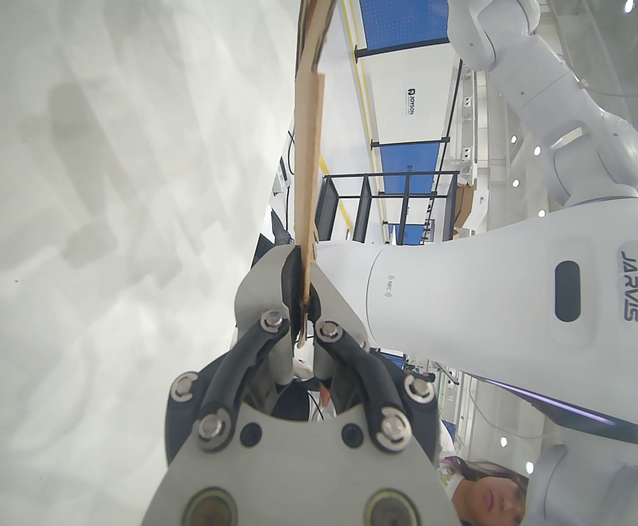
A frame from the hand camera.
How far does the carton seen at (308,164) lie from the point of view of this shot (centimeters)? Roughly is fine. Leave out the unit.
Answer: 9
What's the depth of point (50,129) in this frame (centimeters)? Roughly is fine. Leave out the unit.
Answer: 14
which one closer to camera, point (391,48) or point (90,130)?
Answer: point (90,130)
